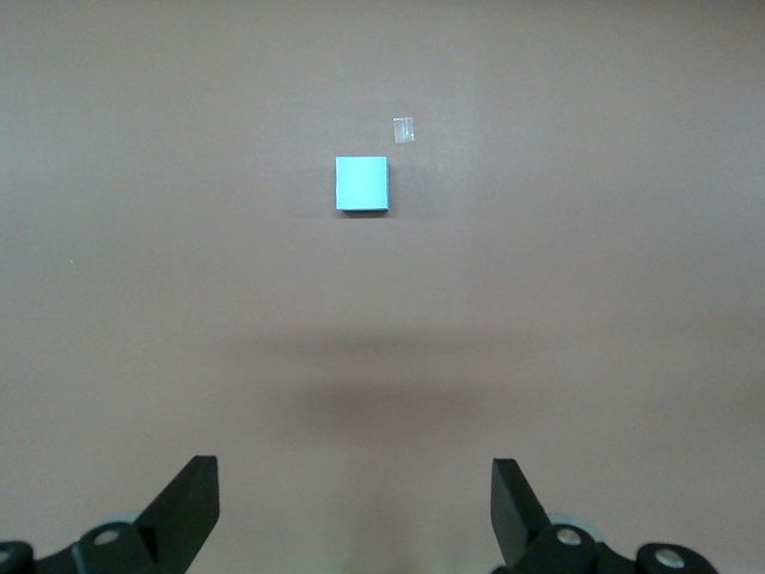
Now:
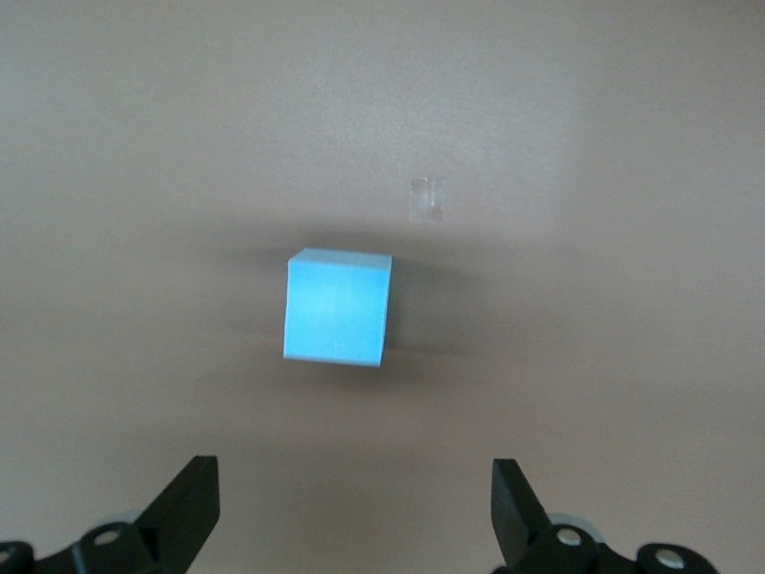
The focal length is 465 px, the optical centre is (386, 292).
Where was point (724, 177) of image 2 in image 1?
[569, 101]
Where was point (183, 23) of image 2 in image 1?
[264, 46]
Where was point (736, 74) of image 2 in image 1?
[563, 46]
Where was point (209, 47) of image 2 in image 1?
[279, 57]
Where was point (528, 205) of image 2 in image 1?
[462, 127]
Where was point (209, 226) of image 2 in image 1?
[282, 156]
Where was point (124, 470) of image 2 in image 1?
[232, 319]
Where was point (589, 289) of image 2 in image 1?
[504, 174]
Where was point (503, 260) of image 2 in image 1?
[451, 160]
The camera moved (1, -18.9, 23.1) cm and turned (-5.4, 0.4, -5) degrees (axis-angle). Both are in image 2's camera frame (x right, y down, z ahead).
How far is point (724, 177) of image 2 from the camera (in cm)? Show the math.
In image 1: (569, 101)
Lens distortion: small
Corrected for the turn = (569, 101) rotated by (5.4, -0.4, 5) degrees = (592, 66)
Disparity in x = 592 - 724 = -132 px
Pixels from centre = 592 - 386 = 206 px
Depth = (focal length * move right - pixels from centre * move ahead) / disparity = (465 * 1 - 206 * 23.1) / (-132) = (465 - 4758.6) / (-132) = -4293.6 / (-132) = 32.5 cm
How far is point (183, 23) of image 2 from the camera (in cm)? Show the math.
In image 1: (264, 46)
Lens distortion: small
Corrected for the turn = (264, 46) rotated by (5.4, -0.4, 5) degrees = (279, -24)
Disparity in x = 279 - 183 = 96 px
Pixels from centre = 279 - 386 = -107 px
Depth = (focal length * move right - pixels from centre * move ahead) / disparity = (465 * 1 - (-107) * 23.1) / 96 = (465 - (-2471.7)) / 96 = 2936.7 / 96 = 30.6 cm
